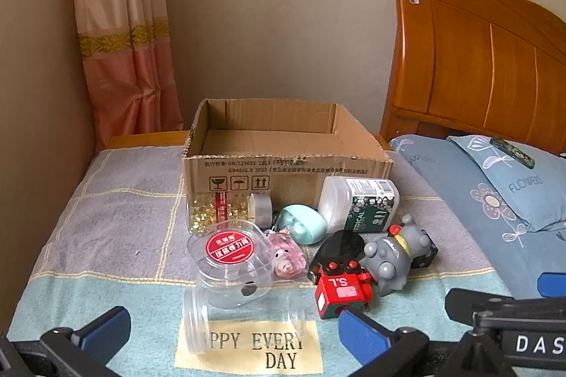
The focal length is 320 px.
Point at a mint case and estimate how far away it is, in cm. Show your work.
Location: (301, 222)
Opposite edges: (281, 211), (324, 237)
Apparent size = sqrt((324 - 281)^2 + (237 - 211)^2) = 50 px
Physical size: about 5.7 cm
Distance = focal length * physical size / apparent size = 320 * 5.7 / 50 = 36.5 cm
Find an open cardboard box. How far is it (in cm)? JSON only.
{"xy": [281, 160], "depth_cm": 34.1}
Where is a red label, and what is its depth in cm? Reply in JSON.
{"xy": [230, 247], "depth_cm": 28.9}
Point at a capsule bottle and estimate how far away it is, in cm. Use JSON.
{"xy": [221, 207], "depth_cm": 33.2}
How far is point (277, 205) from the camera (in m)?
0.38
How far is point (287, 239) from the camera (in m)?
0.32
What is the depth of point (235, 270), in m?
0.27
